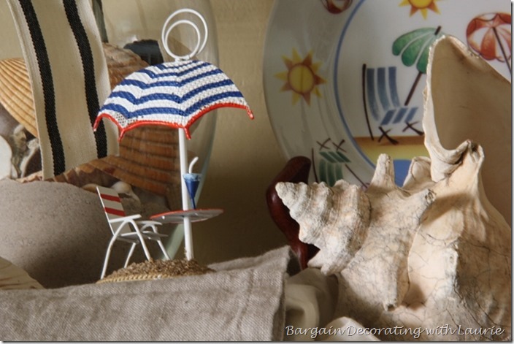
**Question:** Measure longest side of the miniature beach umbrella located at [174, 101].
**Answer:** ~120mm

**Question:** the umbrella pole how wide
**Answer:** ~3mm

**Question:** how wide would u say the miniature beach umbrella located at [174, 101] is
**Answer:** ~68mm

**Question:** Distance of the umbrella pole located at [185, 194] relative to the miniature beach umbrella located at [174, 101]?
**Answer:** ~50mm

